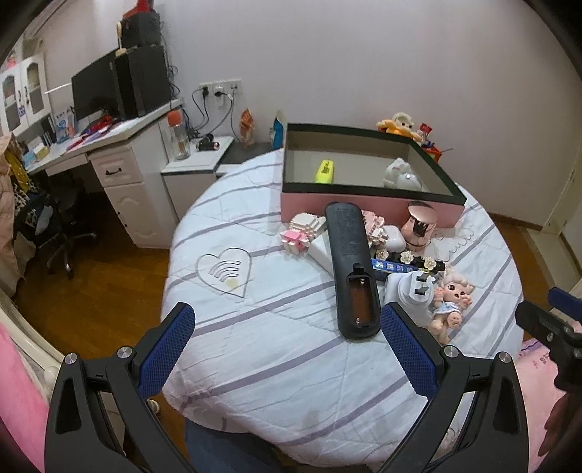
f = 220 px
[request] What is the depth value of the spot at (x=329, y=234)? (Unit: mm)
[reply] 237 millimeters
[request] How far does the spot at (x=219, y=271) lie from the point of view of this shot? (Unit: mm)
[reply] 238 millimeters
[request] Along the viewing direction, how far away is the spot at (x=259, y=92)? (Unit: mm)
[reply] 1023 millimeters
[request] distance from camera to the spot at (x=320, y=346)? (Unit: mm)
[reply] 183 millimeters
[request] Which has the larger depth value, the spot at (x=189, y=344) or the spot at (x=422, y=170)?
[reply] the spot at (x=422, y=170)
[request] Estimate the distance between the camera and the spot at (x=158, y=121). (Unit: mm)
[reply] 868 millimeters
